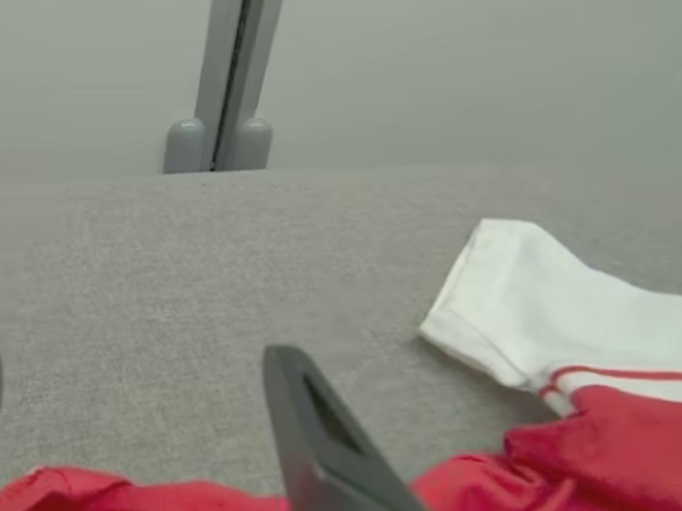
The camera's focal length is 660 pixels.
Prompt: Give me the range from the camera to the surface at (36, 298). Reply in plain English.
Response: Seen from the camera, the surface at (36, 298) lies at a depth of 0.238 m.

Prompt: Which is closer: the surface at (168, 208), the surface at (579, 388)? Reply in plain English.
Response: Of the surface at (579, 388) and the surface at (168, 208), the one nearer the lens is the surface at (579, 388).

Prompt: Let me know the depth of the surface at (110, 338). Reply in plain English.
Response: The camera is separated from the surface at (110, 338) by 0.230 m.

Prompt: Looking at this photo, what's the depth of the surface at (608, 173)? Reply in plain English.
Response: Seen from the camera, the surface at (608, 173) lies at a depth of 0.484 m.

Prompt: Compute the depth of the surface at (470, 52) in camera coordinates. Reply in plain English.
Response: The range from the camera to the surface at (470, 52) is 0.780 m.

